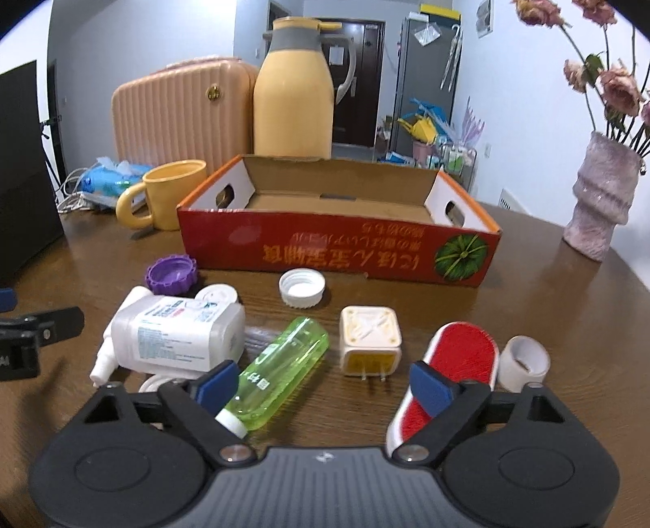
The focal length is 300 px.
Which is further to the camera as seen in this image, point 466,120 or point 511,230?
point 466,120

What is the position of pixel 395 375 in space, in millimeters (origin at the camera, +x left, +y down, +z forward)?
(-53, 62, 219)

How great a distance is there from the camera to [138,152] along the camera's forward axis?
0.47m

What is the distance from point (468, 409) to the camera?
7.2 cm

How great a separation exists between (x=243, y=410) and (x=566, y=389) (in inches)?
10.69

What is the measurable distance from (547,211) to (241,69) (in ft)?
3.65

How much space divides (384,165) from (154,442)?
0.48 meters

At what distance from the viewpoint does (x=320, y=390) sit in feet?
0.68

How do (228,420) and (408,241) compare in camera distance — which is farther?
(408,241)

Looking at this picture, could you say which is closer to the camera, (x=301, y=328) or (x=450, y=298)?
(x=301, y=328)

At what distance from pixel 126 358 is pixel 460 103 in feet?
9.48

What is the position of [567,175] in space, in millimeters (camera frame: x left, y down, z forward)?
(-846, -413, 744)

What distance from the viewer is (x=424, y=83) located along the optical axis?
225.1cm

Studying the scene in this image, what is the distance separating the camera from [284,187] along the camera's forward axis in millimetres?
476

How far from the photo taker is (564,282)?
34.6 cm

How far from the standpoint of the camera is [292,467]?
0.171 ft

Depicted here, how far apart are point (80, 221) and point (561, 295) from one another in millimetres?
794

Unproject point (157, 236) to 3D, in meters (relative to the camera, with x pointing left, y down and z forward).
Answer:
(0.235, -0.079, 0.369)

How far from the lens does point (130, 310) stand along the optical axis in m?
0.18

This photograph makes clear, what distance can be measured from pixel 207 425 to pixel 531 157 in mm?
1461

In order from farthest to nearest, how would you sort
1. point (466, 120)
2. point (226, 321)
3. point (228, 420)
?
point (466, 120)
point (226, 321)
point (228, 420)

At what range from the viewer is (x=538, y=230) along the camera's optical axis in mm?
487

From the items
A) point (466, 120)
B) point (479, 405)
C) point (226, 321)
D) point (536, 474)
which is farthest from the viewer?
point (466, 120)
